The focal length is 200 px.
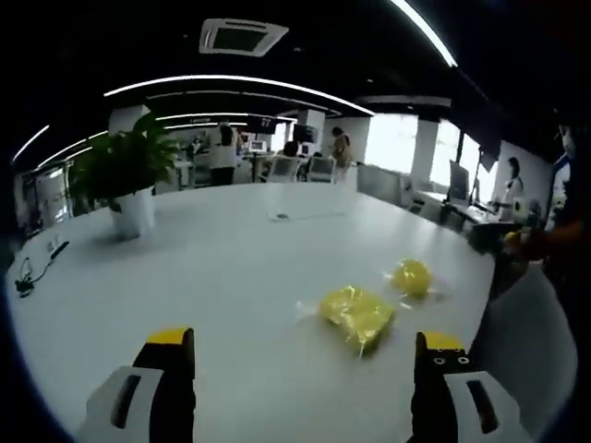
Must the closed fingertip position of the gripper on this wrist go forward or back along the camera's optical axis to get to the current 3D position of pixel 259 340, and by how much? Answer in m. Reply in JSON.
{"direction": "forward", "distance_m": 0.092}

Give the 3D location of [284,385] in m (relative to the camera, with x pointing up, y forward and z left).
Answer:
(-0.156, 0.164, 0.022)

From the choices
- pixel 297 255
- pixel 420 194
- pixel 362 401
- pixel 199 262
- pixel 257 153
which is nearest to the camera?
pixel 362 401

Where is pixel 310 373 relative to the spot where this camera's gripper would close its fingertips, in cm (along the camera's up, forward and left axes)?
(-10.1, 5.7, -0.9)

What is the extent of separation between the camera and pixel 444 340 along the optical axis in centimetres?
7.4

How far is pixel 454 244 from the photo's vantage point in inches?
23.40

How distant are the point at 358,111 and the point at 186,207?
567.5cm

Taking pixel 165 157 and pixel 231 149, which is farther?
pixel 231 149

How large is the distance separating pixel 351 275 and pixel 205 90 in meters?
5.327

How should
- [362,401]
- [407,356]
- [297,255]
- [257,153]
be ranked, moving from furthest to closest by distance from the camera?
[257,153] → [297,255] → [407,356] → [362,401]

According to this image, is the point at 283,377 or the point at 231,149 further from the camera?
the point at 231,149

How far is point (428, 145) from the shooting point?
345.2cm

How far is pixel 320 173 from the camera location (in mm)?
3118

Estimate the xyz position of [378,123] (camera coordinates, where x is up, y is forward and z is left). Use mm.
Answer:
(3143, 4391, -1984)

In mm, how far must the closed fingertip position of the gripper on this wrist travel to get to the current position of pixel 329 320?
155

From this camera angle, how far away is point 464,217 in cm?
72.3

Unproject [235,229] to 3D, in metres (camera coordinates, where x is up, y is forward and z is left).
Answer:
(0.024, 0.497, 0.187)

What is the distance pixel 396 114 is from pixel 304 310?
5417mm

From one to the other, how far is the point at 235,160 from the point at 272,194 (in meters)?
1.926

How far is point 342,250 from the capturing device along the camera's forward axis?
1.502ft

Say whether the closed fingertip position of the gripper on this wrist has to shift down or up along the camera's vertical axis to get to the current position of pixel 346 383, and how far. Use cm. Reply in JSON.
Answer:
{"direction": "down", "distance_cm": 11.1}

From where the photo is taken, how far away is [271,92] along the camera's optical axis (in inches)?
159.44

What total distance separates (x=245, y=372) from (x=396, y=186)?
1.724m

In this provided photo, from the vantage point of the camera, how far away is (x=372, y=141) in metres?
4.700

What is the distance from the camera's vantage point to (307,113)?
16.909ft

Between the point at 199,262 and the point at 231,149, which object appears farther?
the point at 231,149

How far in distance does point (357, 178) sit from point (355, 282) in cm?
130.5
